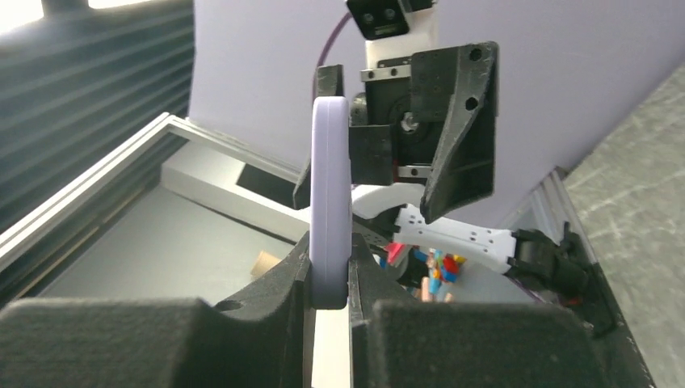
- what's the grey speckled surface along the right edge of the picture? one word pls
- Floor
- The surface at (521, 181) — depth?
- 84.4 centimeters
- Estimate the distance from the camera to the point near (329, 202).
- 11.6 centimeters
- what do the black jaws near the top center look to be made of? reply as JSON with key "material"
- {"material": "plastic"}
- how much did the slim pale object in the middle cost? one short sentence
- I can't tell its price from a photo.
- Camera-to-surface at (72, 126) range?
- 217.3 centimeters
